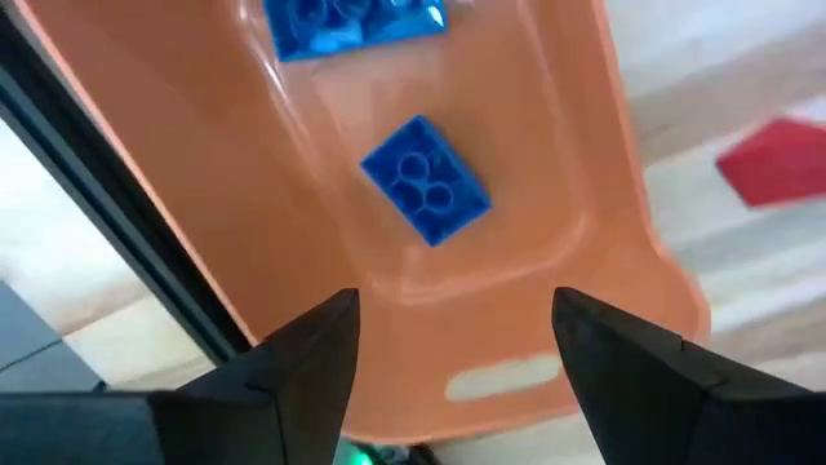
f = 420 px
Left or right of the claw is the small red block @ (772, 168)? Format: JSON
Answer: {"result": "right"}
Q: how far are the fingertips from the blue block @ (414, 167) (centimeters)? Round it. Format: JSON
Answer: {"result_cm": 8}
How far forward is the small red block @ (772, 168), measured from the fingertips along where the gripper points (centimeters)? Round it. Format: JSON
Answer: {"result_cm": 8}
